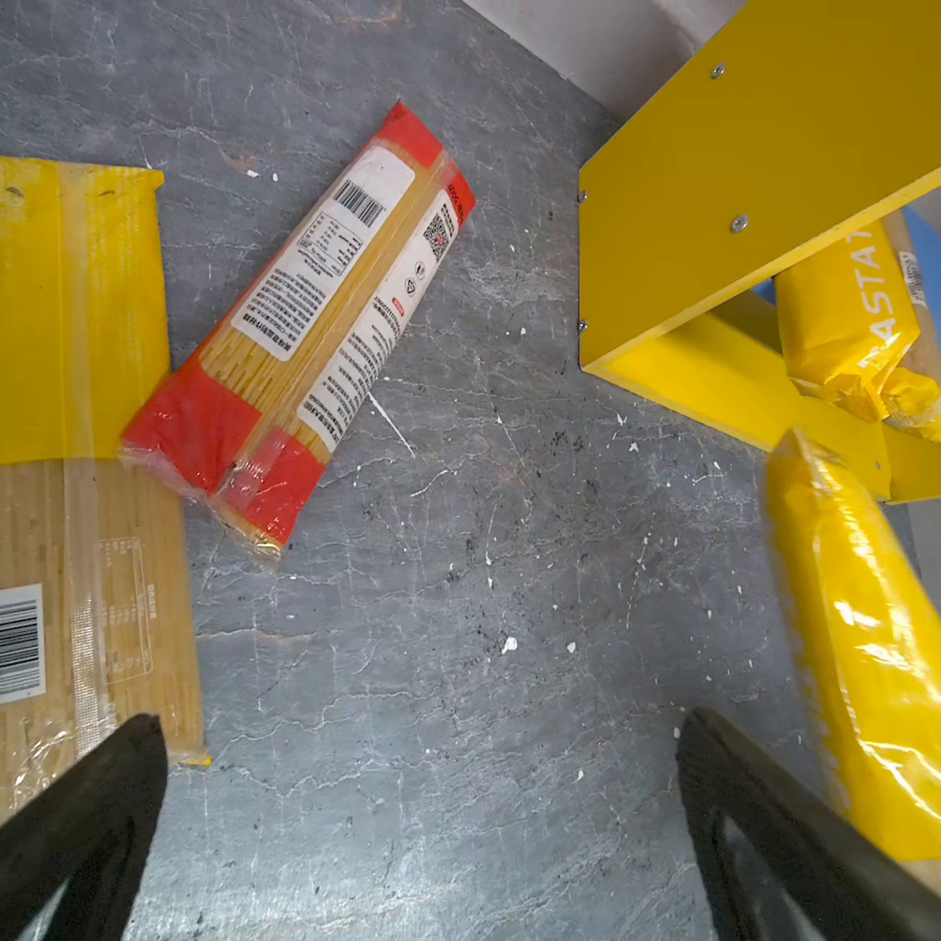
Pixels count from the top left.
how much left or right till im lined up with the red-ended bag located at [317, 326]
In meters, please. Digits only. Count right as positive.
-0.06
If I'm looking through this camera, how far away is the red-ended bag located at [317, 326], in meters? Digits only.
0.29
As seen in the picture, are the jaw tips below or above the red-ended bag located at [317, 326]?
below
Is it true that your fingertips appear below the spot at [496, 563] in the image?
yes
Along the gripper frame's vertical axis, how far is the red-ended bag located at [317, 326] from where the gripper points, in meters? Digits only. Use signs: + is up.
0.01
